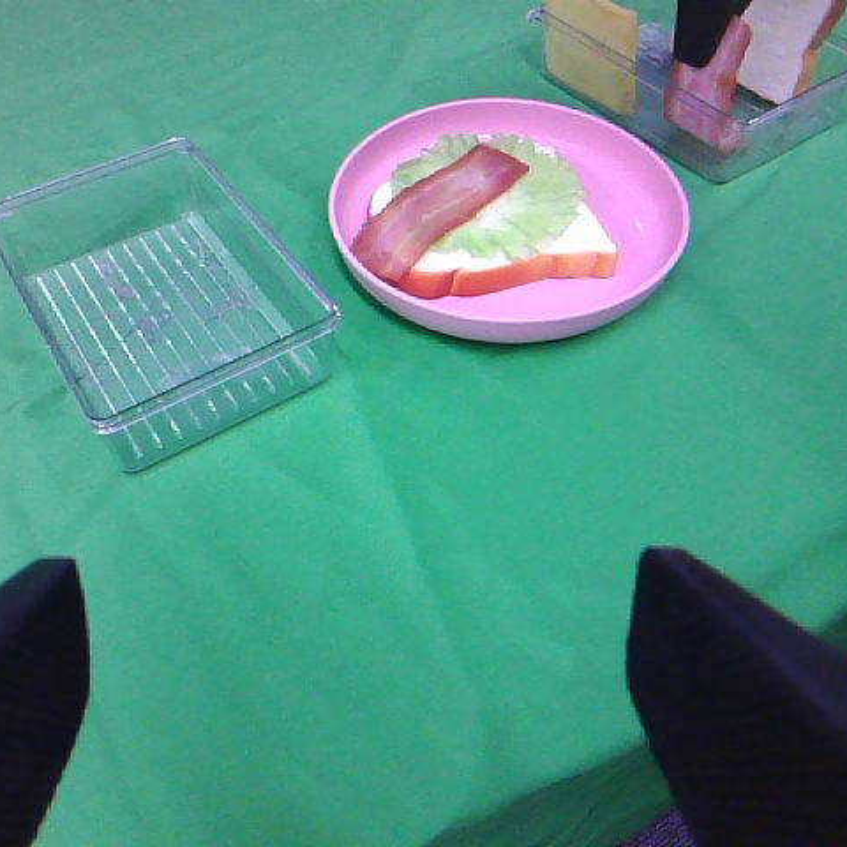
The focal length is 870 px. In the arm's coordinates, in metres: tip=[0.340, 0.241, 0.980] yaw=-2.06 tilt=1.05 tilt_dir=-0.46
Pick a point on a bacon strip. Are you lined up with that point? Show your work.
Bacon strip: at (454, 193)
Going straight down, the gripper lands: below the picture
Gap right in the picture: about 0.055 m
Gap up in the picture: about 0.368 m
Picture right, in the arm's axes = (cos(yaw), sin(yaw)) = (cos(-2.06), sin(-2.06)) = (-0.470, -0.883)
Picture up, in the arm's axes = (-sin(yaw), cos(yaw)) = (0.883, -0.470)
Move = gap right * picture right + gap up * picture up = 0.055 * (-0.470, -0.883) + 0.368 * (0.883, -0.470) = (0.299, -0.222) m
Goal = tip + move = (0.340, 0.241) + (0.299, -0.222) = (0.639, 0.019) m
Length of the move = sqrt(0.299^2 + (-0.222)^2) = 0.372 m
Lined up (within 0.02 m)? 0.372 >= 0.02, so no
